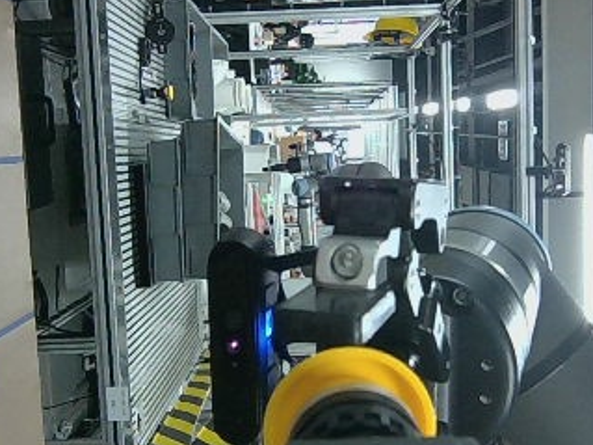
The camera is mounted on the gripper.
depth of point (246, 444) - 13.7 inches.
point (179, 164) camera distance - 82.6 inches.
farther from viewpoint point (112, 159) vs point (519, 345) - Point (112, 159).
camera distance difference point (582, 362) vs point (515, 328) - 4.2 inches.
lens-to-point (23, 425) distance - 50.4 inches.
